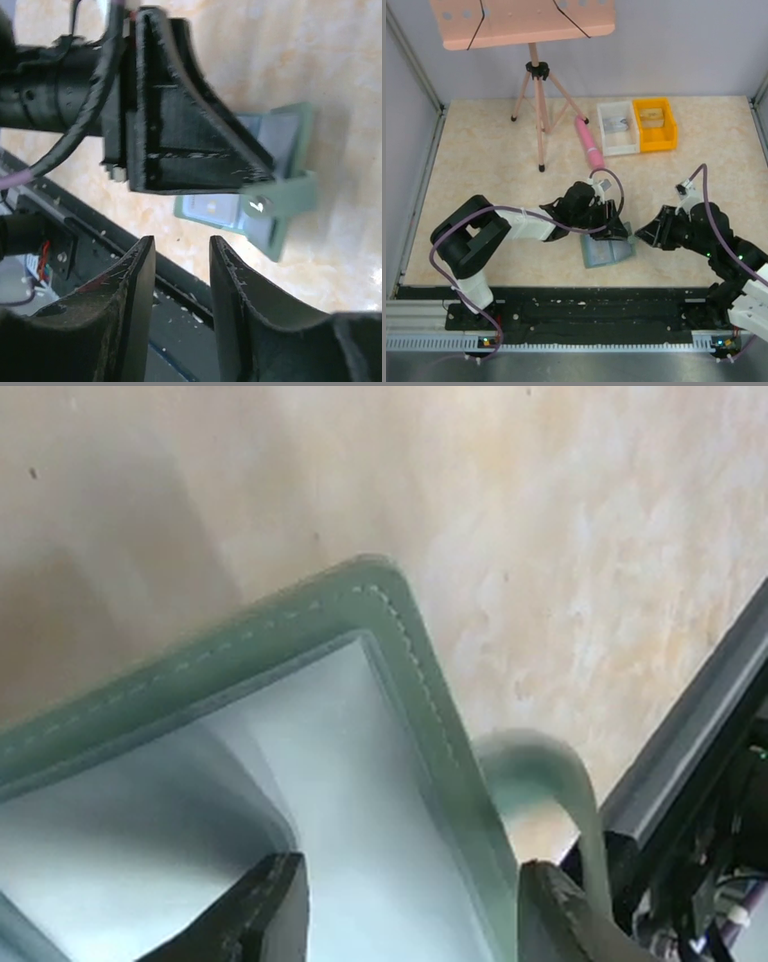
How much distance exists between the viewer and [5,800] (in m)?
0.13

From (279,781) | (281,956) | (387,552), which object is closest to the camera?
(281,956)

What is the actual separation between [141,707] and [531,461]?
0.14 meters

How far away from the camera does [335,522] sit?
0.616 ft

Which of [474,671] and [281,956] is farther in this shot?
[474,671]

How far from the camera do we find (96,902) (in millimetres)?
144

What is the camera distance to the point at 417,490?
0.20 metres

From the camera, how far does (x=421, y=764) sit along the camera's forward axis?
142 millimetres

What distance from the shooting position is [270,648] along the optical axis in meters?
0.13

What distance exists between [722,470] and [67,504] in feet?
0.84

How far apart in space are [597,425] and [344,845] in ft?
0.52

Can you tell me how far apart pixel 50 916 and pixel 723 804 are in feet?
1.01

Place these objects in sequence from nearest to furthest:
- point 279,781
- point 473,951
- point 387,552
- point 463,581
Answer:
point 279,781 < point 473,951 < point 387,552 < point 463,581

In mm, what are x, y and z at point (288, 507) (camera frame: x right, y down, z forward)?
(-17, -29, 177)

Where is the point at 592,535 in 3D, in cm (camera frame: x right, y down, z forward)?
(5.8, -3.8, 27.2)

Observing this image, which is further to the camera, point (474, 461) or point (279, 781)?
point (474, 461)

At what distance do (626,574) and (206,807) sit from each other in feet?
0.62

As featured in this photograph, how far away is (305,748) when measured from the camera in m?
0.14

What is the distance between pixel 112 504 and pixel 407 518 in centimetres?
7.3

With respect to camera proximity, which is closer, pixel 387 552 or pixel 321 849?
pixel 321 849

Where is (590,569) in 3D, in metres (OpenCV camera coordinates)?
(0.058, -0.029, 0.275)

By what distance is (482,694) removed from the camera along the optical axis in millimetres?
244

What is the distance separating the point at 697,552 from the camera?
13.21 inches
